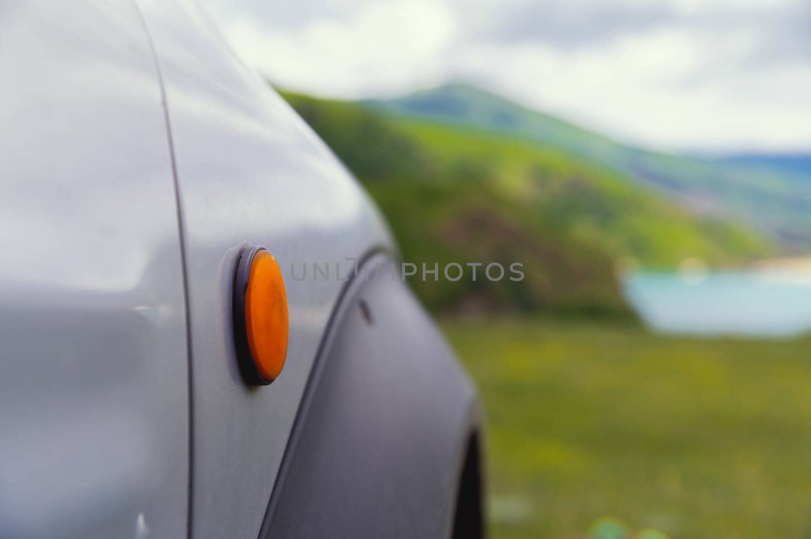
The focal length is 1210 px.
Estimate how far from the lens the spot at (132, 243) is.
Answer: 49.9 centimetres
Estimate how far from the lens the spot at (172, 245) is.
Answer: 52.2 centimetres
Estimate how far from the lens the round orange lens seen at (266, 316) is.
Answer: 57.9 centimetres
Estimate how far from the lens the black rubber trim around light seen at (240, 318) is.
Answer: 56.5 centimetres
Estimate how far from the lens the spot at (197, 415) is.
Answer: 53.1 centimetres
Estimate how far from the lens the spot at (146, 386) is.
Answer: 49.6 centimetres
